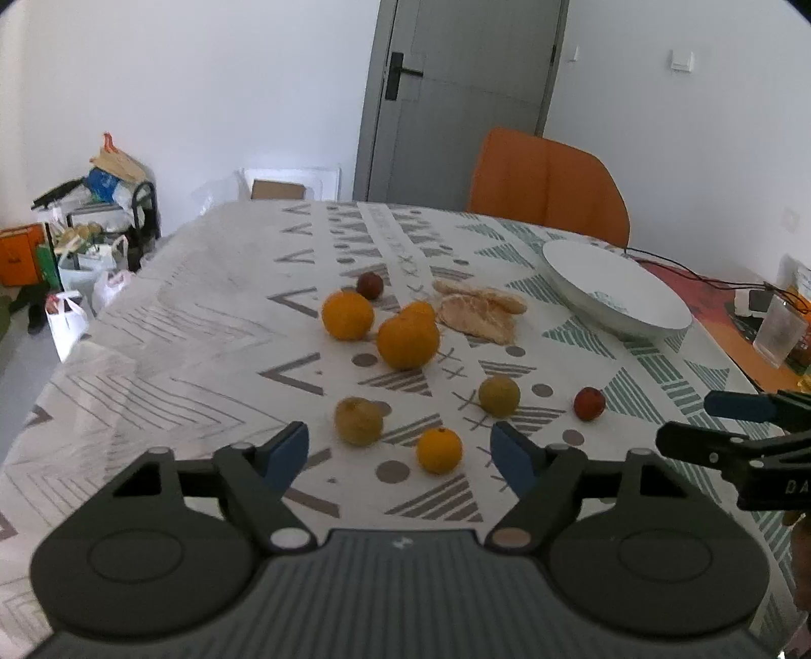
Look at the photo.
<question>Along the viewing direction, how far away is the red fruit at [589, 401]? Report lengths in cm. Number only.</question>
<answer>25</answer>
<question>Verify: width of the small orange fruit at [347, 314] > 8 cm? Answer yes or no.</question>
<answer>no</answer>
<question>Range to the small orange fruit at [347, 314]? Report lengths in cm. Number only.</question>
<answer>27</answer>
